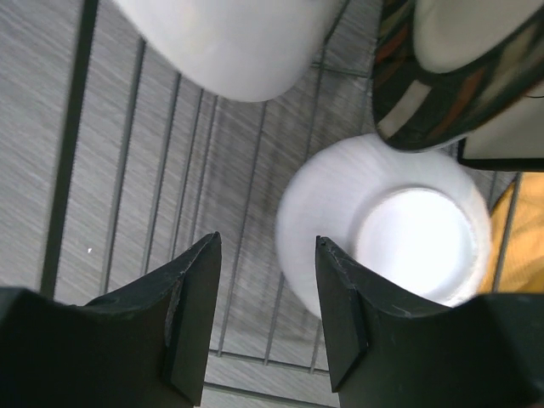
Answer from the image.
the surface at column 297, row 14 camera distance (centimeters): 13.9
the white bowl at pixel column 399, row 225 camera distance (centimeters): 14.4
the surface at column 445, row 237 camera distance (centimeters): 14.3
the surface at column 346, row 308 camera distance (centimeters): 8.6
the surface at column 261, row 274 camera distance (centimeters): 23.2
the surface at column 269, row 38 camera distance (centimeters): 13.4
